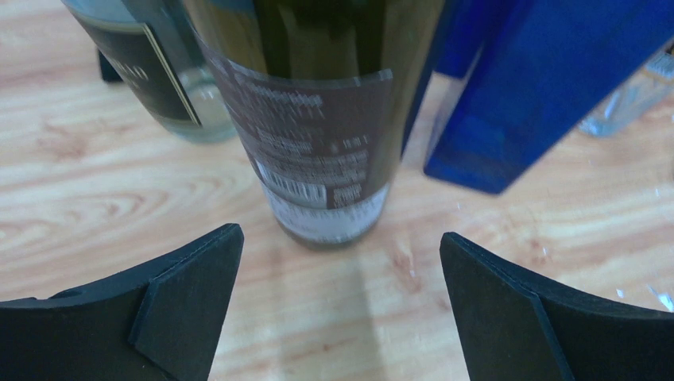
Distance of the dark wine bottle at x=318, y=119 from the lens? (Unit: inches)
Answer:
Approximately 3.5 inches
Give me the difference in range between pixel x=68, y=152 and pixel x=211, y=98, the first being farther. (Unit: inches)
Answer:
Approximately 1.5 inches
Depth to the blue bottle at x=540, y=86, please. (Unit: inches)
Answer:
Approximately 5.9 inches
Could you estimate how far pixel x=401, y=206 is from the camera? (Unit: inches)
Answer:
Approximately 9.4 inches
